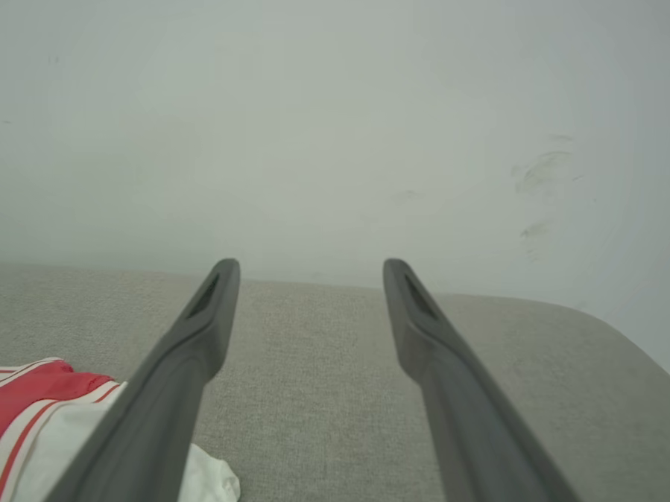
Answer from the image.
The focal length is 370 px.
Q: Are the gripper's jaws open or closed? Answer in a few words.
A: They are open.
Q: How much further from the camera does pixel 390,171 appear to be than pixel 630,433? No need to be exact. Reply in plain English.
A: Roughly 288 mm.
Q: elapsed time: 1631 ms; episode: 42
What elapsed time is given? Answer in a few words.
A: 1631 ms
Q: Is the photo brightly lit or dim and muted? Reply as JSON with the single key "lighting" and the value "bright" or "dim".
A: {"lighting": "dim"}
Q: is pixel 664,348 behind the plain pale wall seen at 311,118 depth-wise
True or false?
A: True
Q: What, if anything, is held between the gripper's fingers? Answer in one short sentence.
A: Nothing is held between the gripper's fingers.
